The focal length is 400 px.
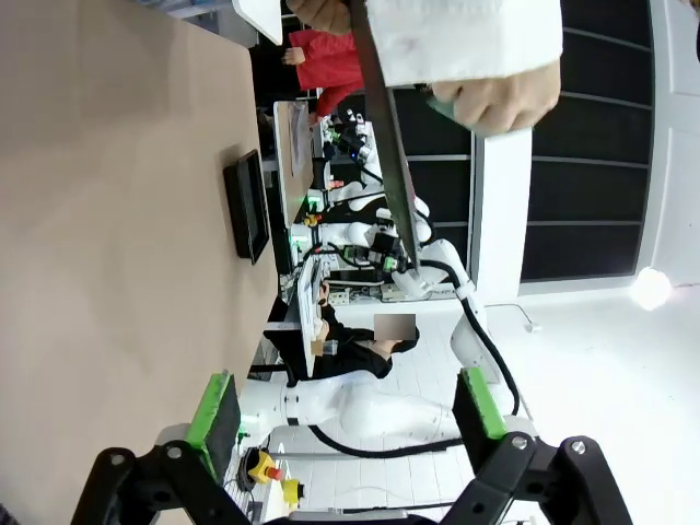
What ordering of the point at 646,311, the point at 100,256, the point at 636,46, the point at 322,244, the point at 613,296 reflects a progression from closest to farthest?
the point at 100,256, the point at 322,244, the point at 636,46, the point at 646,311, the point at 613,296

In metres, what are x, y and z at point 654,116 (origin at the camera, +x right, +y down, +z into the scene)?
(4.256, -2.118, 4.033)

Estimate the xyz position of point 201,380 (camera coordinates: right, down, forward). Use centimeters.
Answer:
(-19.3, 14.6, 48.0)

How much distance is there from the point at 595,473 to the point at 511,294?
5457mm

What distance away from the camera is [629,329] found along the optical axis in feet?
13.560

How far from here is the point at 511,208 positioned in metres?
4.573

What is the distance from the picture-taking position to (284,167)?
1.724 m

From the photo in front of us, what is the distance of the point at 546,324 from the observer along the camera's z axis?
4.484 m

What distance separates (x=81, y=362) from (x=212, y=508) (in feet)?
0.805

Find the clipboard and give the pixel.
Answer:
(386, 143)

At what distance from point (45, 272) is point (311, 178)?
2.495 meters

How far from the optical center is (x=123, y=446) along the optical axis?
11.21 inches

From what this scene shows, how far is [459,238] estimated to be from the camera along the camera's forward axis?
197.33 inches

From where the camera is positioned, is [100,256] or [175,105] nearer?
[100,256]

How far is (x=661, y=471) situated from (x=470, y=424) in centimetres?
395.3

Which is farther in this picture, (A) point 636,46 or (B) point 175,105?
(A) point 636,46

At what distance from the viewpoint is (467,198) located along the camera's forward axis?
15.629 ft

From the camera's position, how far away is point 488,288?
504.9 cm
